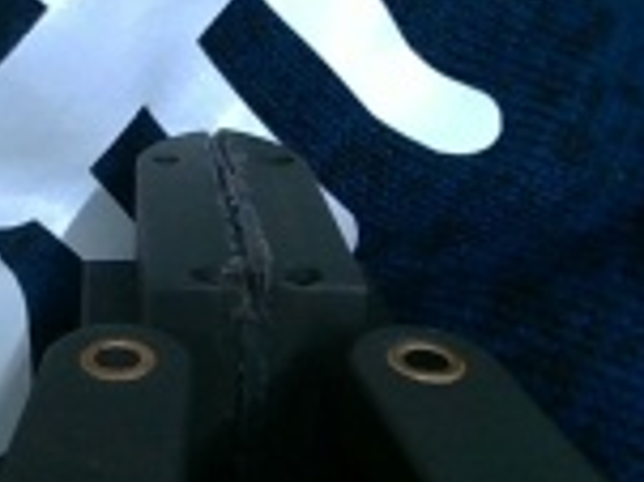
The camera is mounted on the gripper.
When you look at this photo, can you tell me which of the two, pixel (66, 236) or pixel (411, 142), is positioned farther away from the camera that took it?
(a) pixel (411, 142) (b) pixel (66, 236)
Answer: (a)
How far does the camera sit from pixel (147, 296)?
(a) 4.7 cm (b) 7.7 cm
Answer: (b)
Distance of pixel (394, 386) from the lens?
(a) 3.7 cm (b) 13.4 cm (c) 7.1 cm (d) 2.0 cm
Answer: (c)
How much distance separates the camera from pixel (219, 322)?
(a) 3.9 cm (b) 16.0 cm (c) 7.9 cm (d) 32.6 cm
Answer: (c)
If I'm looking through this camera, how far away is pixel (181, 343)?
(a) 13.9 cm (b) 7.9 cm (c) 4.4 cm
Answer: (b)
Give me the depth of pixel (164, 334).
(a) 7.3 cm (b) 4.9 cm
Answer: (a)
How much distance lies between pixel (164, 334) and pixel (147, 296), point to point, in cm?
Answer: 0.5 cm
